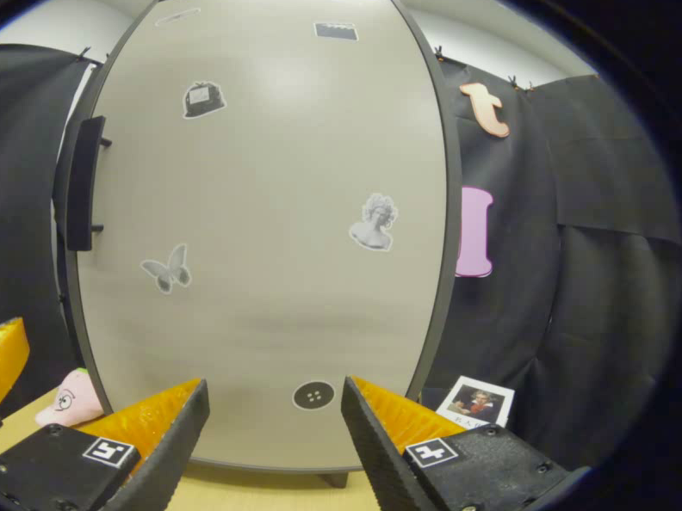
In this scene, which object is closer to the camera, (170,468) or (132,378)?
(170,468)

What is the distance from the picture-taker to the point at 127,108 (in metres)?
0.178

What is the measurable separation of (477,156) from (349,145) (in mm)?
756

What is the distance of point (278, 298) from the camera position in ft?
0.702

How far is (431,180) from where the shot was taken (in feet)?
0.747

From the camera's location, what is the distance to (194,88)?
18.8 cm

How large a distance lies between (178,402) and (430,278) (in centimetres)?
21.1

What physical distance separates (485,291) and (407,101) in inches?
31.52

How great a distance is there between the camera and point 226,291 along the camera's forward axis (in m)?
0.206

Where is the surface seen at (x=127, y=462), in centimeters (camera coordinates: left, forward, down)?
(5.7, 4.1, 6.7)

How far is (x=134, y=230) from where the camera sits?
189mm

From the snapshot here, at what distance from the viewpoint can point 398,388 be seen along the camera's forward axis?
241 mm

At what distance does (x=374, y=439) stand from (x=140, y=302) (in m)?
0.217

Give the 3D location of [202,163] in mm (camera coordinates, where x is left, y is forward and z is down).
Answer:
(102, 195, -87)

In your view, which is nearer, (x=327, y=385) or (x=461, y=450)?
(x=461, y=450)

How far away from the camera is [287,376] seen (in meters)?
0.222

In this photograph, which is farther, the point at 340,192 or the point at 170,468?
the point at 340,192

